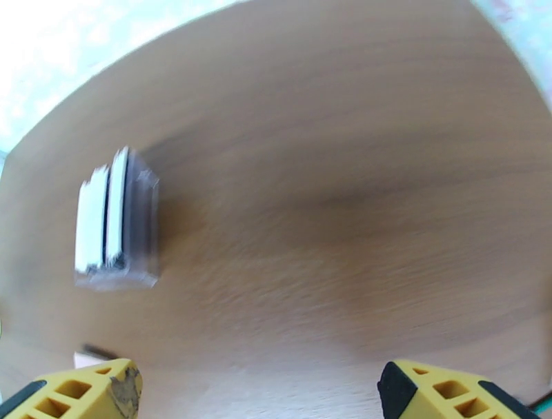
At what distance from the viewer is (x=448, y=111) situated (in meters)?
0.216

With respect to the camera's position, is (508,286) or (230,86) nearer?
(508,286)

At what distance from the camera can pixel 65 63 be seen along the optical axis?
37.3 cm

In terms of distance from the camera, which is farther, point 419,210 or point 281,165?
point 281,165

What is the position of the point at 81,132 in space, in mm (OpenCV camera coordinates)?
(-299, -150, 362)

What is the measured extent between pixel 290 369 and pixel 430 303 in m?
0.122

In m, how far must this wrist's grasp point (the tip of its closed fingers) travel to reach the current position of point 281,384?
0.144

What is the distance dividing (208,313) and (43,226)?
0.334 metres

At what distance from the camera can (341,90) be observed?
250 mm

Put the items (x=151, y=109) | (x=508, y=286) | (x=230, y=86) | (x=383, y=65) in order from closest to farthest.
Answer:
(x=508, y=286) → (x=383, y=65) → (x=230, y=86) → (x=151, y=109)

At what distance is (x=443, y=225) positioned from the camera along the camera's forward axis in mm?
202

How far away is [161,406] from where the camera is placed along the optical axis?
9.24 inches

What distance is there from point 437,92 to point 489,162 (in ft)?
0.277

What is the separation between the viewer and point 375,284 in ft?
0.687

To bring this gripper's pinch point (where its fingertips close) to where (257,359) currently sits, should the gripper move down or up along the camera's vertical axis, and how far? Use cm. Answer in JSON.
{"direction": "down", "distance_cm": 5.9}

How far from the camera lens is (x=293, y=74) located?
268 mm

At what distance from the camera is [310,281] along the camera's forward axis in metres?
0.223

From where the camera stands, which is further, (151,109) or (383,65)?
(151,109)

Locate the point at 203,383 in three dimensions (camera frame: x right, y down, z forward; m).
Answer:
(-0.061, 0.139, 0.229)

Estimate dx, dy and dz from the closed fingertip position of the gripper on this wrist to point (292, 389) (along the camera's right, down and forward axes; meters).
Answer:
(0.015, 0.081, 0.118)

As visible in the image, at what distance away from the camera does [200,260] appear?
0.832ft

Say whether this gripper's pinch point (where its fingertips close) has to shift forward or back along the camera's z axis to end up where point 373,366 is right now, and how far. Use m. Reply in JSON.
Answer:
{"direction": "forward", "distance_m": 0.105}

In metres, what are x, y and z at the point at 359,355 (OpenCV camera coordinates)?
(0.067, 0.098, 0.201)

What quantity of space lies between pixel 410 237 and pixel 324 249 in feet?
0.228

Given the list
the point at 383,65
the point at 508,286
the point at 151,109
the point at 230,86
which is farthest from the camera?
the point at 151,109

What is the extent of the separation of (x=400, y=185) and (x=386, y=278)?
0.075m

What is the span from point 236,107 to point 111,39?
1.110 ft
